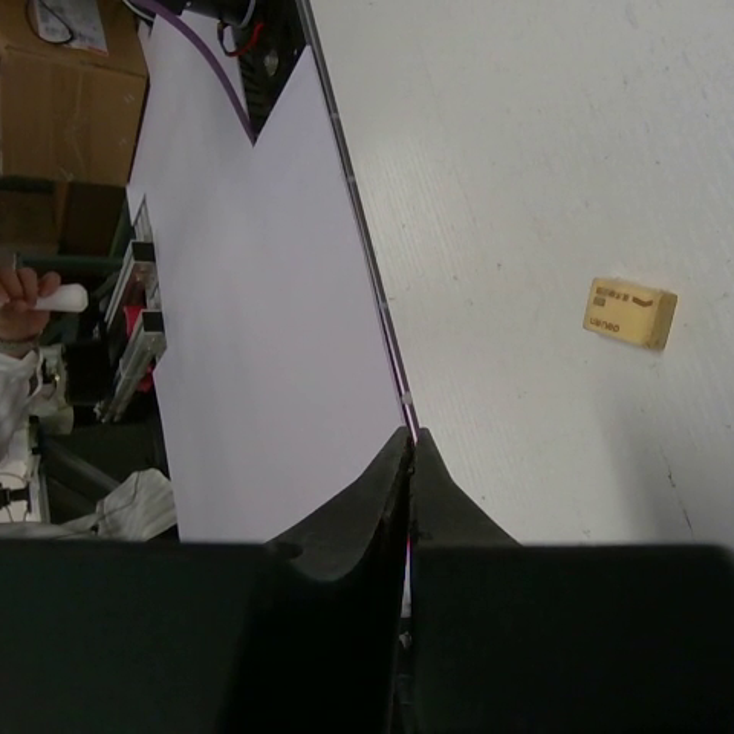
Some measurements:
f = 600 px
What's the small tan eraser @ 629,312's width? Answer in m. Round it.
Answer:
Somewhere near 0.02 metres.
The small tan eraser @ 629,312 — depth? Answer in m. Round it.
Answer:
Approximately 0.23 metres.
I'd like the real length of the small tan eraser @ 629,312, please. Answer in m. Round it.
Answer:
0.03 metres, roughly.
